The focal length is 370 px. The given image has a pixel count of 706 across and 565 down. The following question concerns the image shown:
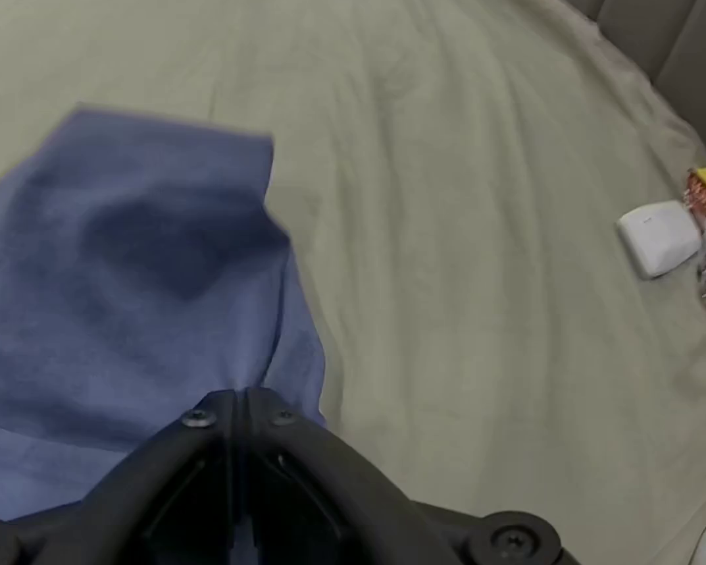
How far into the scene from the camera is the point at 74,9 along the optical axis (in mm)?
206

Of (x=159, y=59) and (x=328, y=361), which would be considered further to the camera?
(x=159, y=59)

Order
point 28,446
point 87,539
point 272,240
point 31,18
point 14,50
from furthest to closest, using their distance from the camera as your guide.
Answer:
point 31,18 → point 14,50 → point 272,240 → point 28,446 → point 87,539

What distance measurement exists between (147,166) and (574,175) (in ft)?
0.84

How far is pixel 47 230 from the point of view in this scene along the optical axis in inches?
4.38

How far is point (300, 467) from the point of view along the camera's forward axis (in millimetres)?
74

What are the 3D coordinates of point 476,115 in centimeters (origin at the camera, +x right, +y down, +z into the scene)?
(8.5, -10.3, 22.4)

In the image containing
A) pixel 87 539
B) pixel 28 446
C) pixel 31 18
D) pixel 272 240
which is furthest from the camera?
pixel 31 18

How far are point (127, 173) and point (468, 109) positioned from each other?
0.21 m

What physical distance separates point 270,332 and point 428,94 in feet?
0.61

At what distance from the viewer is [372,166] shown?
182mm

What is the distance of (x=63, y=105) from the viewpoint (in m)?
0.15

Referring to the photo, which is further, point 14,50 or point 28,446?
point 14,50

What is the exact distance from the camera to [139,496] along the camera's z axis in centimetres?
5.5

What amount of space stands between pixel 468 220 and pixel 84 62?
26.3 cm

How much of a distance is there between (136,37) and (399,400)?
28.3 cm

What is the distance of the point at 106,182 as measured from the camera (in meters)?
0.13

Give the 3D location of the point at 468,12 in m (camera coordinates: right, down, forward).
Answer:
(0.144, -0.275, 0.325)

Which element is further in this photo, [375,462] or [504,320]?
[504,320]

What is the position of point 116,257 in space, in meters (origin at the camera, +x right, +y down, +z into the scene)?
(-0.087, -0.008, 0.119)

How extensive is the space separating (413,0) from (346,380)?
1.207ft

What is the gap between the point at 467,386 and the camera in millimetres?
144

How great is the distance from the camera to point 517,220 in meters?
0.19
